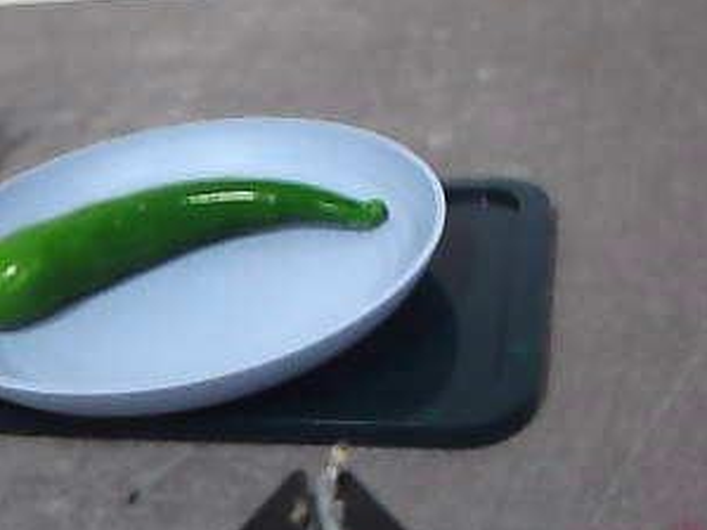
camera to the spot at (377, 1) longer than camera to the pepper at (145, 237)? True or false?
True

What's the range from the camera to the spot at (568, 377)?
Approximately 34.3 cm.

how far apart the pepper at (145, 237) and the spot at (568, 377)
Roughly 16.8 cm.

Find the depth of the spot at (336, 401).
It's 33.9 cm away.

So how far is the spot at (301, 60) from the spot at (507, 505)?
About 38.6 cm apart.

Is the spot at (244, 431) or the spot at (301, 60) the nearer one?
That's the spot at (244, 431).

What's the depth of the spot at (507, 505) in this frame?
Estimated at 29.7 cm.

